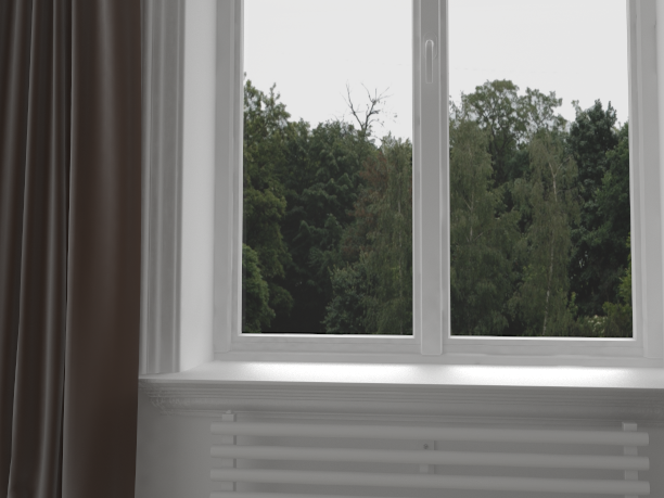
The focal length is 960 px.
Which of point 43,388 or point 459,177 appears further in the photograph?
point 459,177

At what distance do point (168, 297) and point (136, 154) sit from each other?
0.34 meters

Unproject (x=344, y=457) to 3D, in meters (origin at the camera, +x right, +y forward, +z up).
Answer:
(0.03, 2.00, -0.42)

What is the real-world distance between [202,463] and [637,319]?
3.58 ft

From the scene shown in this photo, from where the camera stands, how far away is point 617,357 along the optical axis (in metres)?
2.35

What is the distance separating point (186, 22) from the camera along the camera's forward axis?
222 centimetres

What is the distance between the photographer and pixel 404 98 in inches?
96.9

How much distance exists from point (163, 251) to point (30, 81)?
1.55ft

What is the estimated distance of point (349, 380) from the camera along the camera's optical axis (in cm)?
206

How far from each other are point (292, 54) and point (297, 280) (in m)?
0.59

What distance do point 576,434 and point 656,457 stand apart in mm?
215

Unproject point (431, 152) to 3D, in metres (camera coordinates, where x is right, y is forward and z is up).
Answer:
(0.25, 2.41, 0.24)

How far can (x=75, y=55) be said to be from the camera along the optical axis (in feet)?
6.77

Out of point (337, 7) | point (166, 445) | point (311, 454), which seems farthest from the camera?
point (337, 7)

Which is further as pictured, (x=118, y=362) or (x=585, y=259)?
(x=585, y=259)

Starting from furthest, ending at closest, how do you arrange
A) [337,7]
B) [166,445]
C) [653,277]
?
1. [337,7]
2. [653,277]
3. [166,445]

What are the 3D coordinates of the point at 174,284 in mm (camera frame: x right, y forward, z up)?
(-358, 2197, -80)

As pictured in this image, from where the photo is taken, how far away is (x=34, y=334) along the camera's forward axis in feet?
6.81

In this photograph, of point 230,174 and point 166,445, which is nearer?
point 166,445

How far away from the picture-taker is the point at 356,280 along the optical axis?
2.47 meters

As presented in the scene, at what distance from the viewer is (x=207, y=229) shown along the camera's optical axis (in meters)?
2.42

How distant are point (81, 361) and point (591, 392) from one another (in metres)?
1.05

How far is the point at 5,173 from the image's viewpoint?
2.10 meters
